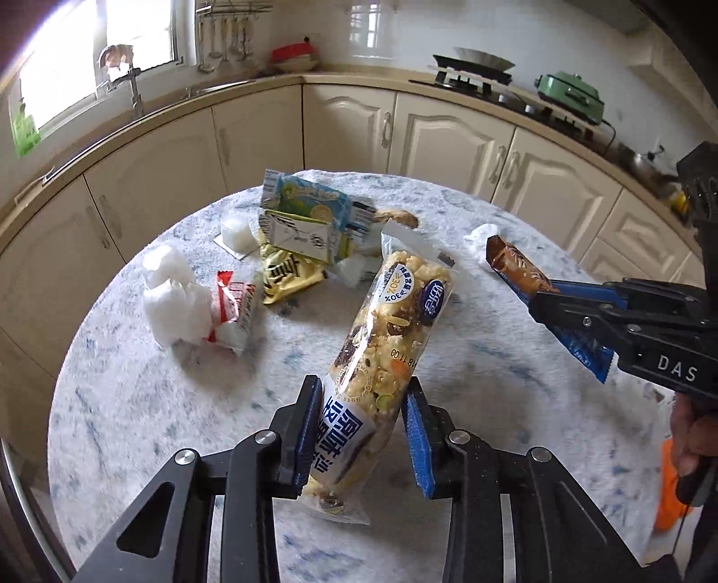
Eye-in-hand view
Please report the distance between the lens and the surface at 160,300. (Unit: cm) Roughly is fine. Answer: About 11 centimeters.
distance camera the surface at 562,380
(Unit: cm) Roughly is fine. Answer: About 13 centimeters.
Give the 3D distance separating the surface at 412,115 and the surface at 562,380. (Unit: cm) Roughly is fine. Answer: About 91 centimeters.
